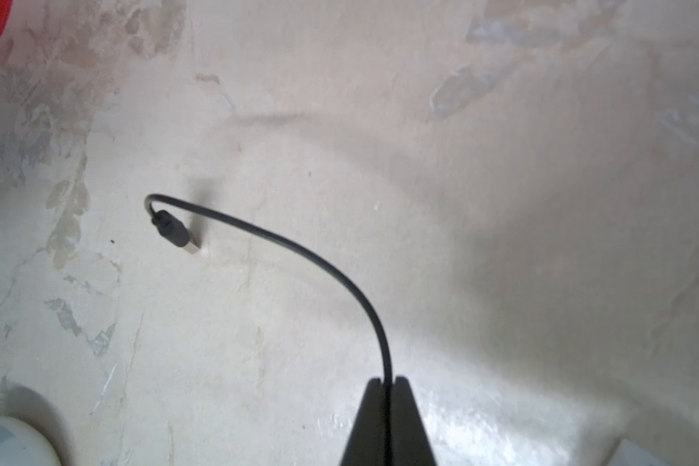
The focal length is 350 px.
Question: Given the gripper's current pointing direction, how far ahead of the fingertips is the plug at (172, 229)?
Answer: That'd be 0.088 m.

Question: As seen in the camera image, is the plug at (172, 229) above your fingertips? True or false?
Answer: True.

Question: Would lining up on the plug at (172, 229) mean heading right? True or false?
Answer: False

